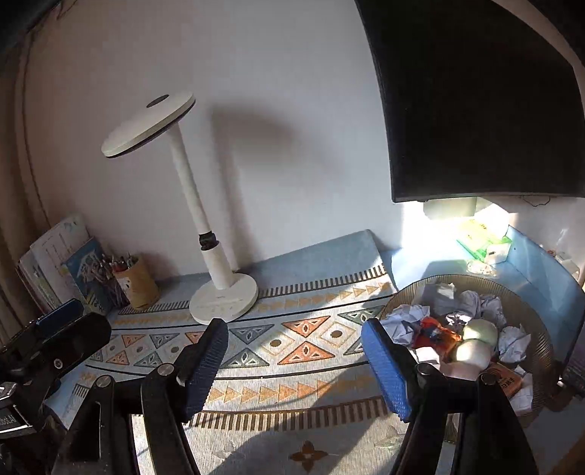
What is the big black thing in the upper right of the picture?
It's a dark screen, like a computer monitor.
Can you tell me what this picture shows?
Black gripper fingers reach over a desk with a patterned cloth, a white lamp, a pen holder, some books, a dark screen and a round container full of crumpled items.
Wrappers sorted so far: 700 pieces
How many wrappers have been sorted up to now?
700 pieces have been sorted so far.
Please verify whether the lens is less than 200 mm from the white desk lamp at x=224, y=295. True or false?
false
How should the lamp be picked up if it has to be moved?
Hold it by its heavy round base and steady the stem, keeping it upright.
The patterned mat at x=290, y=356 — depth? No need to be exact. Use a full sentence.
Along the camera's viewing axis, the patterned mat at x=290, y=356 is 318 mm out.
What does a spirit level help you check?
It helps you check whether a surface is perfectly horizontal or vertical.
